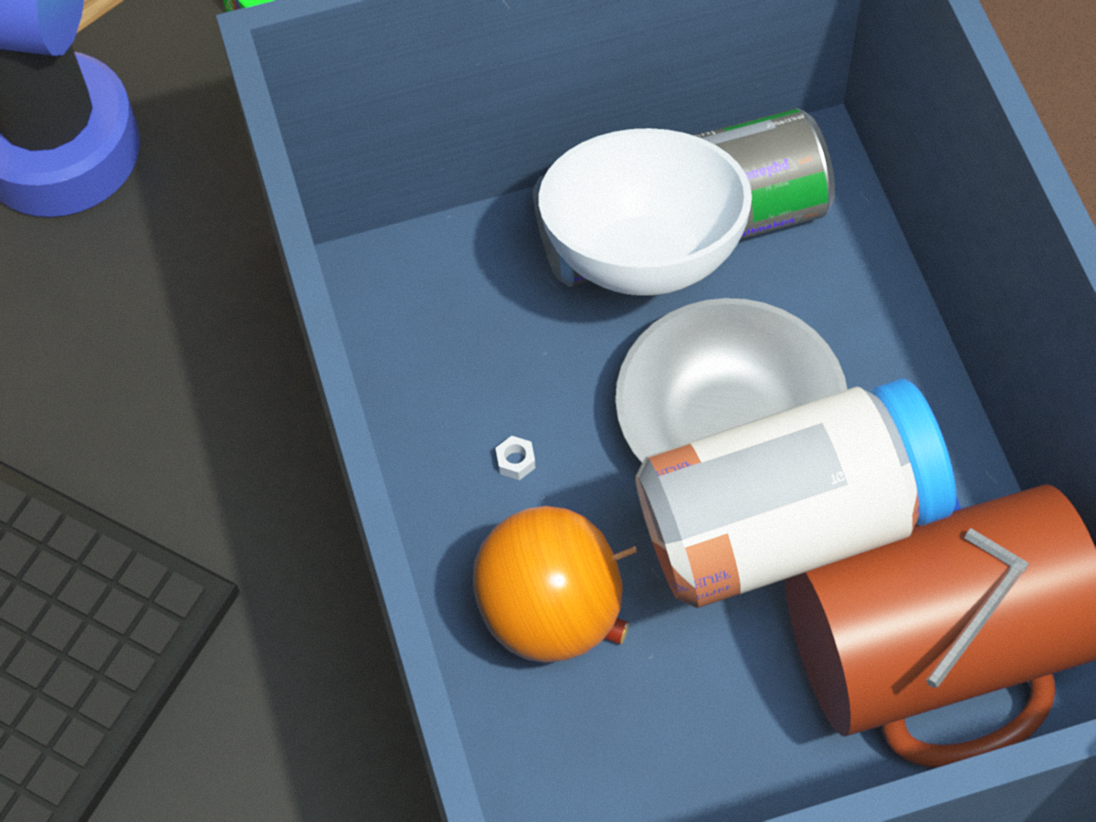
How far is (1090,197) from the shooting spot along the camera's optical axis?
6.735ft

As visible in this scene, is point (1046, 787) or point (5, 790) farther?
point (5, 790)

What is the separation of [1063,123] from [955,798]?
1.513 metres

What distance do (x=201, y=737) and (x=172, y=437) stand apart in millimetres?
147

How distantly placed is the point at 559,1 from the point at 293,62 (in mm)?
118

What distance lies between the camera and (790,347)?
0.947m

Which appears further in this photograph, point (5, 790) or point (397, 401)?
point (397, 401)

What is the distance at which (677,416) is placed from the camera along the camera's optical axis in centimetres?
94.7

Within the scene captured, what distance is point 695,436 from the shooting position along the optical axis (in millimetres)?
942

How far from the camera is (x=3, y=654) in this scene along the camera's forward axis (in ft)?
2.922

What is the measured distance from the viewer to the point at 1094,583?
2.665 feet

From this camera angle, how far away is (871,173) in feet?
3.318

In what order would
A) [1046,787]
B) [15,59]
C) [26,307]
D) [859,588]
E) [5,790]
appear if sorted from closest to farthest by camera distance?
1. [1046,787]
2. [859,588]
3. [5,790]
4. [15,59]
5. [26,307]

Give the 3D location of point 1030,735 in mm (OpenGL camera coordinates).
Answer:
(201, -135, -866)

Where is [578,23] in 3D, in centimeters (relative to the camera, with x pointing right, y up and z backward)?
(1.3, 17.1, -91.3)

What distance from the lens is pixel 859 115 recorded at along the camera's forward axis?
1.010 meters

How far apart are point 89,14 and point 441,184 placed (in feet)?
0.824

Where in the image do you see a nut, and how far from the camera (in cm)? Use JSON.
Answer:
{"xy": [513, 447], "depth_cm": 94.1}
